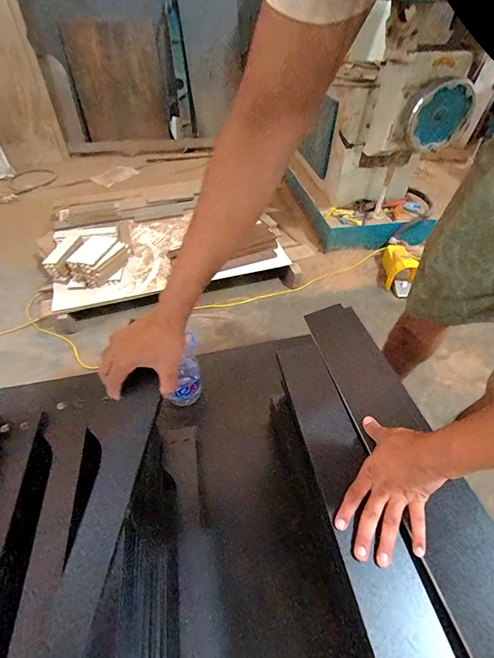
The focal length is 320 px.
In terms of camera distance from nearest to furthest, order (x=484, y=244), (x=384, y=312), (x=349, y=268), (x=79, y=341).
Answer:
(x=484, y=244) → (x=79, y=341) → (x=384, y=312) → (x=349, y=268)

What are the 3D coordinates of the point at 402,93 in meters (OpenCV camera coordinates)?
(0.576, -0.874, 1.190)

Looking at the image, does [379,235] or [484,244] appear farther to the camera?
[379,235]

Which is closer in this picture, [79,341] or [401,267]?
[79,341]

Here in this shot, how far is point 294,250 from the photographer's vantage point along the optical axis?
4.863 ft

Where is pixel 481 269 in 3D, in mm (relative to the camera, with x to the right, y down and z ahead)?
(381, -97, 522)

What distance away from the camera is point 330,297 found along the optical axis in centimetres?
145.2

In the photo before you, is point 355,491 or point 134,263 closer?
point 355,491

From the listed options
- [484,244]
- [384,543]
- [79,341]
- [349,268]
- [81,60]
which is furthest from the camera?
[81,60]

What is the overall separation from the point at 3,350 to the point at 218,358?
862 mm

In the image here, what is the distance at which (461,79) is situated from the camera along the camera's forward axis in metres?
1.169

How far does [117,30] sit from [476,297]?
2241 millimetres

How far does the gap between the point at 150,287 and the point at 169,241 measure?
316 millimetres

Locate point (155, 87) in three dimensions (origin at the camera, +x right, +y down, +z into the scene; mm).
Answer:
(-633, -1668, 2212)

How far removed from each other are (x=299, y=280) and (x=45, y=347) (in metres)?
1.078

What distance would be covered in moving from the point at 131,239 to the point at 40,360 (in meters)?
0.670

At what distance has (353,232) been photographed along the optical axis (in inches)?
63.63

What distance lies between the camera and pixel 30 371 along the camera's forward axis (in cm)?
116.4

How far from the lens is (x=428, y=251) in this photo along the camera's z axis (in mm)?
610

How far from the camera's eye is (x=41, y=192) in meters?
2.278

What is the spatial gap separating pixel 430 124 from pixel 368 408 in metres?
1.206

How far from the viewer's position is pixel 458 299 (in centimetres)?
61.4

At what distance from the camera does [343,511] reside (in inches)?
16.24
